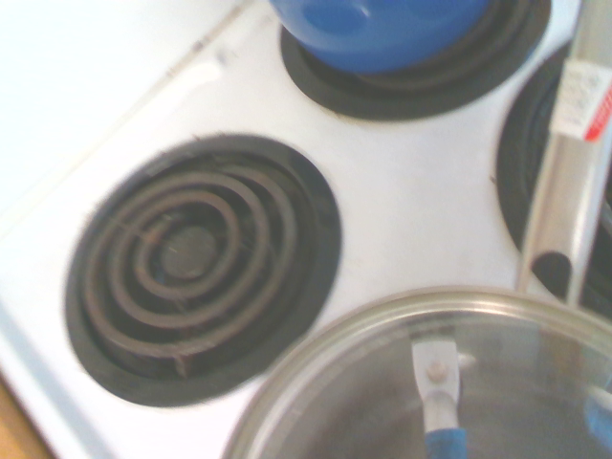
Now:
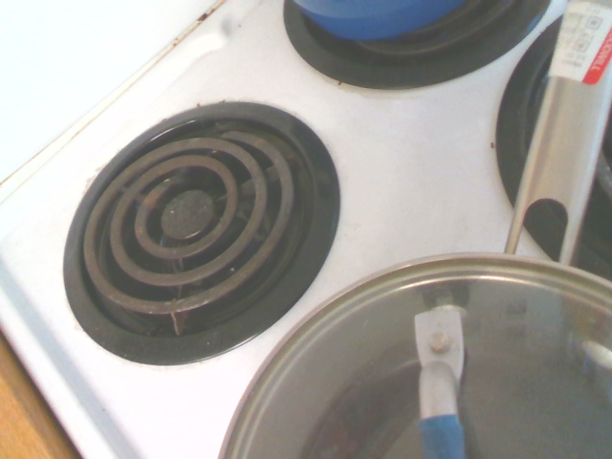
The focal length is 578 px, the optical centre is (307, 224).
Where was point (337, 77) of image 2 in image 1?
[335, 109]
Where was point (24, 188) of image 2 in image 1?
[21, 225]
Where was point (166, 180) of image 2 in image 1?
[166, 216]
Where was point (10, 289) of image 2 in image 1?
[9, 330]
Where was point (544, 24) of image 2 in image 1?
[541, 56]
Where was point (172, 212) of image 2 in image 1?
[173, 250]
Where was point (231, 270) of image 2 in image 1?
[236, 309]
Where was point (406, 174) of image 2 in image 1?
[408, 209]
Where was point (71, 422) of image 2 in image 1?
out of view
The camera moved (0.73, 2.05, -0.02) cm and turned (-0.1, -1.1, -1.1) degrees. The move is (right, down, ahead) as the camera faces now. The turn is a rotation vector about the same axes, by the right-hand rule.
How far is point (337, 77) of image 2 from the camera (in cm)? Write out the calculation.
Same point in image 1: (335, 109)
Lens distortion: small
With the camera's turn undone = (335, 109) rotated by (0.1, 1.1, 1.1) degrees = (348, 108)
Disparity in y = 108 - 77 = 31 px
Pixels from centre = 108 - 224 = -116 px
Depth = (focal length × move down - pixels from centre × move ahead) / disparity = (578 × 2.05 - (-116) × (-0.02)) / 31 = (1184.9 - 2.32) / 31 = 1182.58 / 31 = 38.1 cm
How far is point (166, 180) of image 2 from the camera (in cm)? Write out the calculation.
Same point in image 1: (166, 216)
Lens distortion: small
With the camera's turn undone = (166, 216) rotated by (0.1, 1.1, 1.1) degrees = (178, 212)
Disparity in y = 212 - 180 = 32 px
Pixels from centre = 212 - 224 = -12 px
Depth = (focal length × move down - pixels from centre × move ahead) / disparity = (578 × 2.05 - (-12) × (-0.02)) / 32 = (1184.9 - 0.24) / 32 = 1184.66 / 32 = 37.0 cm
